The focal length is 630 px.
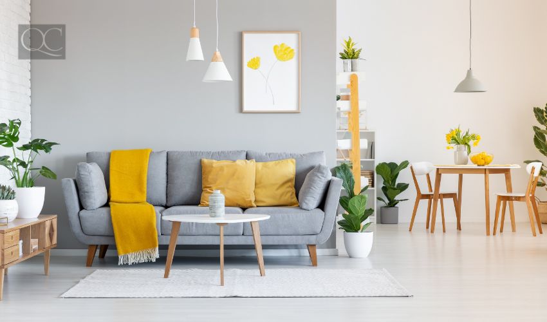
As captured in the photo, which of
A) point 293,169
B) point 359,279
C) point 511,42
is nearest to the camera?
point 359,279

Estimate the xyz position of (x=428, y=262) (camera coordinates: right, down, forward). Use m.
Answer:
(1.26, 0.83, 5.11)

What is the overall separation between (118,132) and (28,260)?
1324 mm

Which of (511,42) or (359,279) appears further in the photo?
(511,42)

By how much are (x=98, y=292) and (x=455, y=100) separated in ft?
20.1

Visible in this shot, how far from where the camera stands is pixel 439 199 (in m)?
8.38

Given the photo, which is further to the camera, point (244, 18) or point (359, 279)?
point (244, 18)

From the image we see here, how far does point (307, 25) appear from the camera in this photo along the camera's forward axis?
563 centimetres

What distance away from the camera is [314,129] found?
566cm

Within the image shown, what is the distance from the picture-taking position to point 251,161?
5.32 m

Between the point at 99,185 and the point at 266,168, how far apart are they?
138 cm

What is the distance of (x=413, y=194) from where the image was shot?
869cm

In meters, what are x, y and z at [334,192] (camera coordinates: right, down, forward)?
(0.49, 0.25, 4.95)

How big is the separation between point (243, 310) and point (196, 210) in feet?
5.27

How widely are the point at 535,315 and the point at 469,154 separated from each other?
4.62m

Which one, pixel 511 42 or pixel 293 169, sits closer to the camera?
pixel 293 169

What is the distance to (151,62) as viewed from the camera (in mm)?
5617

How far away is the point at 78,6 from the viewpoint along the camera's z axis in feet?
18.3

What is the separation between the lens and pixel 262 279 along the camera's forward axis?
14.3 ft

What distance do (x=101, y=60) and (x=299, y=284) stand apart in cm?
281

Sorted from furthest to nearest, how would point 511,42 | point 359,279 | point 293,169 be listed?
point 511,42
point 293,169
point 359,279

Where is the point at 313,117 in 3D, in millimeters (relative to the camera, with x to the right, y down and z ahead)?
(363, -393, 5656)

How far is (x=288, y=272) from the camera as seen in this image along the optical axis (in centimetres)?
462
